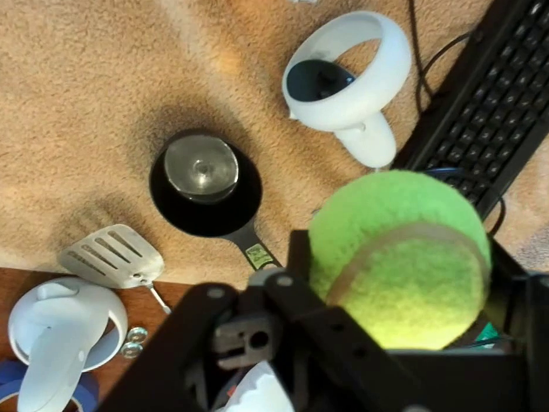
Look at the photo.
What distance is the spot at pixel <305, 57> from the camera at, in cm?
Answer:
Maybe 32.6 centimeters.
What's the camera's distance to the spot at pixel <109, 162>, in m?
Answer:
The spot at pixel <109, 162> sits about 0.344 meters away.
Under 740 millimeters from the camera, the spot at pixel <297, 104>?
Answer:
Yes
